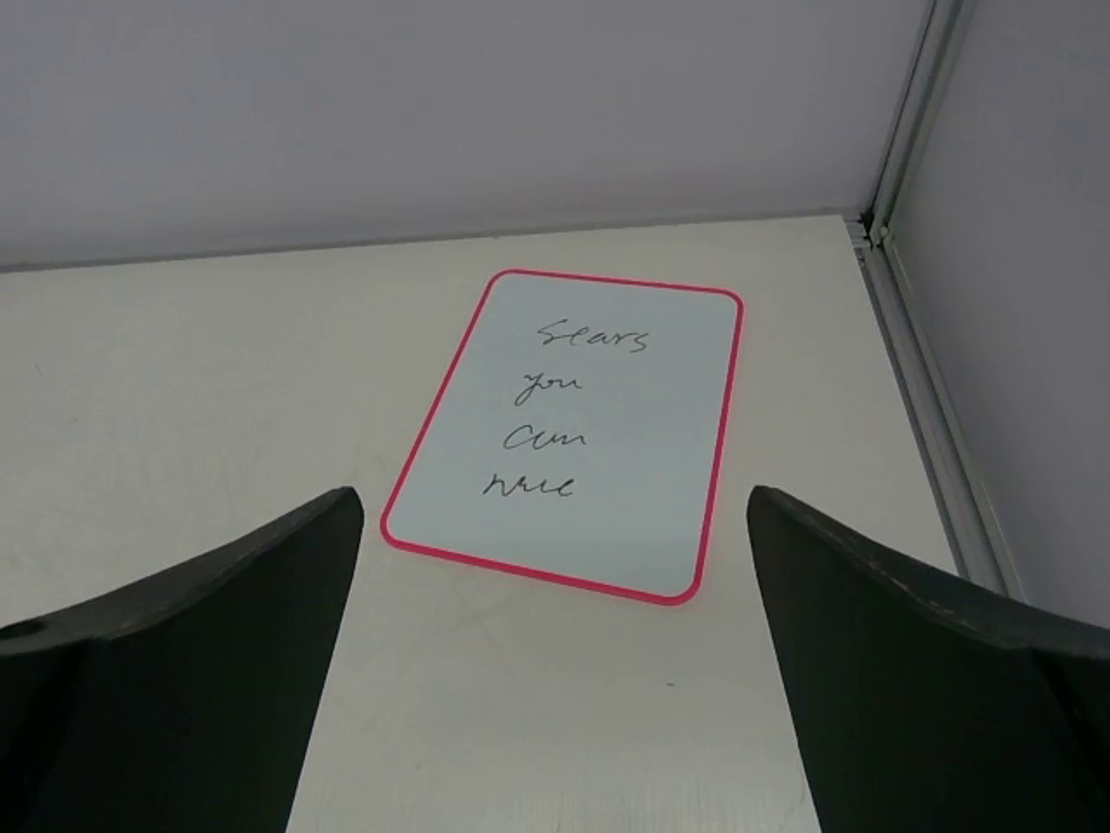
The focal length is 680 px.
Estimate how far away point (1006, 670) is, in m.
0.064
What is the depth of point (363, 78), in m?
0.690
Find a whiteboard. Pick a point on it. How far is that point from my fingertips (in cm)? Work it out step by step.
Where the fingertips would meet: pixel (550, 505), depth ≈ 14.9 cm
Whiteboard: pixel (564, 460), depth ≈ 61.4 cm
Forward = object depth - fingertip depth = 61.4 - 14.9 = 46.5 cm
Right of the fingertips ≈ 0.8 cm
Down from the fingertips ≈ 1.4 cm
Distance = sqrt(forward^2 + right^2 + down^2) = sqrt(46.5^2 + 0.8^2 + 1.4^2) = 46.5 cm
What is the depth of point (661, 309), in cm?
71.2
